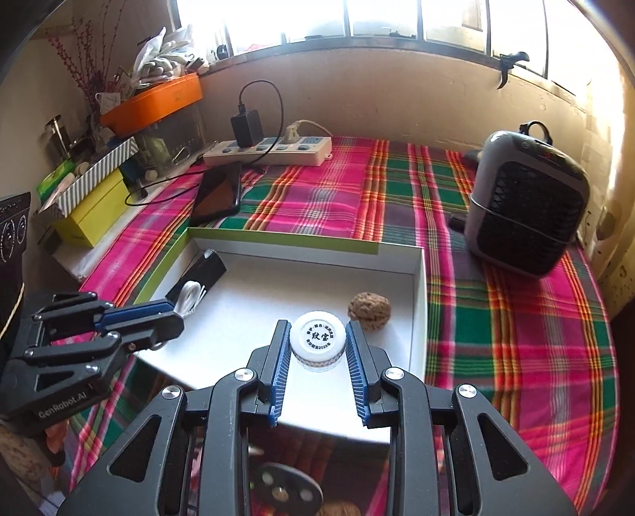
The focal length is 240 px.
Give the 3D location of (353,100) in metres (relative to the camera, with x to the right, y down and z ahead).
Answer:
(0.077, -0.339, 0.411)

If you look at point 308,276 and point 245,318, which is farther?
point 308,276

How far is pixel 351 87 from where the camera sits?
392 millimetres

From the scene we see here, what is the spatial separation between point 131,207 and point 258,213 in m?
0.327

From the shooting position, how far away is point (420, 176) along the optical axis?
1.076ft

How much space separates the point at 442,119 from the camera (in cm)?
37.4

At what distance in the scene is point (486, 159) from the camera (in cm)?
15.3

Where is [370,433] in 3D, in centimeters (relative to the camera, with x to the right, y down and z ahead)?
(3.7, 11.1, 13.2)

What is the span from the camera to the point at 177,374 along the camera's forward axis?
169 mm

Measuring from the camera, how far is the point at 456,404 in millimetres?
60

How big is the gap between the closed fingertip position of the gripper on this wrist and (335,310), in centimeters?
6.9

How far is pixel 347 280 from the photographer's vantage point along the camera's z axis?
215 mm

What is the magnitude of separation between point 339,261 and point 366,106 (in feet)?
1.254

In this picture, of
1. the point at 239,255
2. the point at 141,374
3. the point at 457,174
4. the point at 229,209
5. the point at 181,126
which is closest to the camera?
the point at 141,374

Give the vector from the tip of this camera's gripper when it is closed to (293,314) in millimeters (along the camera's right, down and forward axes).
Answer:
(-20, 3, 70)

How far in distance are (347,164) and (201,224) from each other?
0.794 ft

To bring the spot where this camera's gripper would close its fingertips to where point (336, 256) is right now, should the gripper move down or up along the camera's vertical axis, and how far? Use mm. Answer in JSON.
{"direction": "up", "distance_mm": 45}

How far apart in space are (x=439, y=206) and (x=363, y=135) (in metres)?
0.280

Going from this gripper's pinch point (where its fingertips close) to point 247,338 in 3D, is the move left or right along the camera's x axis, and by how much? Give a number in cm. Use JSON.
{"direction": "left", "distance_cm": 5.7}

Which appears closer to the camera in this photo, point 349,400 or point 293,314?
point 349,400

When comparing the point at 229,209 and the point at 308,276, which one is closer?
the point at 308,276

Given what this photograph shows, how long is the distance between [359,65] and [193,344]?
0.524 metres

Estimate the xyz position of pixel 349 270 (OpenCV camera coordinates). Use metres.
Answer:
(0.030, 0.004, 0.221)

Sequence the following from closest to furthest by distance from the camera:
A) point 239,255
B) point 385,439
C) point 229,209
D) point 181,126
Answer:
1. point 385,439
2. point 239,255
3. point 229,209
4. point 181,126

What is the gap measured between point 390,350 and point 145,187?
55.0 centimetres

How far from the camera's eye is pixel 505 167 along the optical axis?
138 mm

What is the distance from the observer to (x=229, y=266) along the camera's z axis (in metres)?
0.244
